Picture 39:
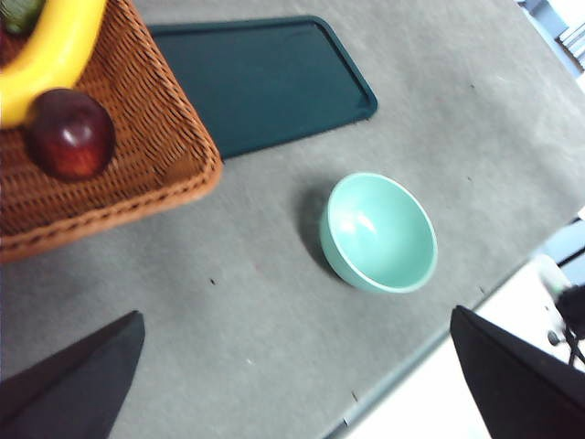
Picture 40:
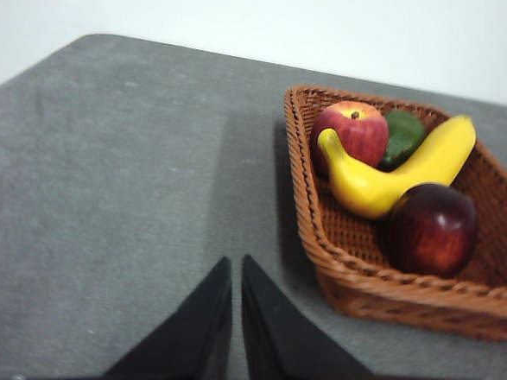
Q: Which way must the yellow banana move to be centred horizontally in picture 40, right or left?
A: Left
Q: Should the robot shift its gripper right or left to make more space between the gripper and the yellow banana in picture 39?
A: Right
